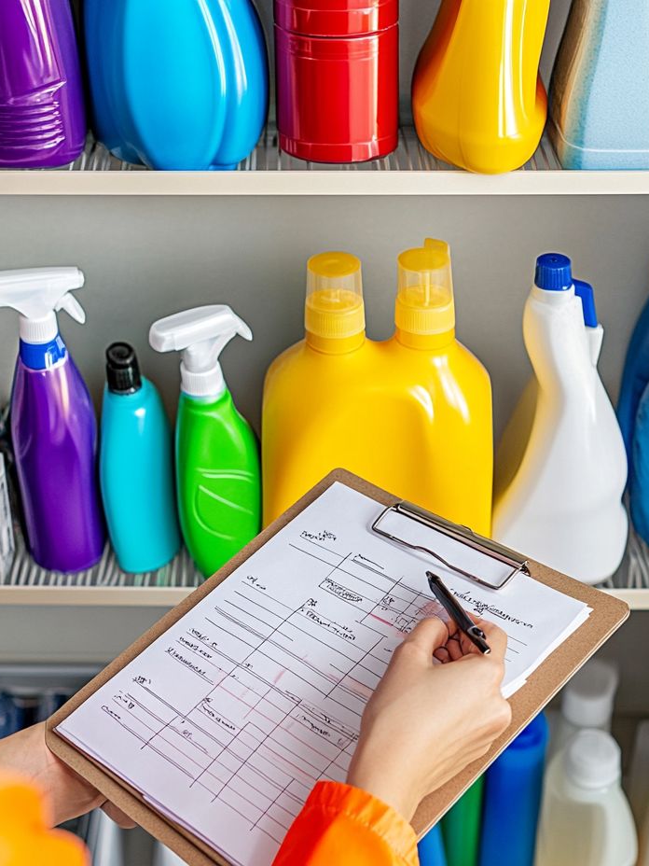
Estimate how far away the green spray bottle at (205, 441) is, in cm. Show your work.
Edge pixels: (192, 308), (233, 556)
True size ≈ 22.0 cm
Size in pixels = √((233 - 192)² + (556 - 308)²) = 251 px
Focal length ≈ 1180 px
Depth = focal length · true size / size in pixels = 1180 · 22.0 / 251 = 103.4 cm
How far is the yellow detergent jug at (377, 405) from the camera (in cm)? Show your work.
Edge pixels: (439, 240), (439, 515)
True size ≈ 23.1 cm
Size in pixels = 515 - 240 = 275 px
Depth = focal length · true size / size in pixels = 1180 · 23.1 / 275 = 99.1 cm
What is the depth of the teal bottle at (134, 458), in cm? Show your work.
Edge pixels: (125, 342), (146, 573)
True size ≈ 20.7 cm
Size in pixels = √((146 - 125)² + (573 - 342)²) = 232 px
Depth = focal length · true size / size in pixels = 1180 · 20.7 / 232 = 105.3 cm
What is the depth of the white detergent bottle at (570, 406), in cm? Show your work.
Edge pixels: (568, 258), (524, 555)
True size ≈ 25.9 cm
Size in pixels = √((568 - 524)² + (555 - 258)²) = 300 px
Depth = focal length · true size / size in pixels = 1180 · 25.9 / 300 = 101.9 cm
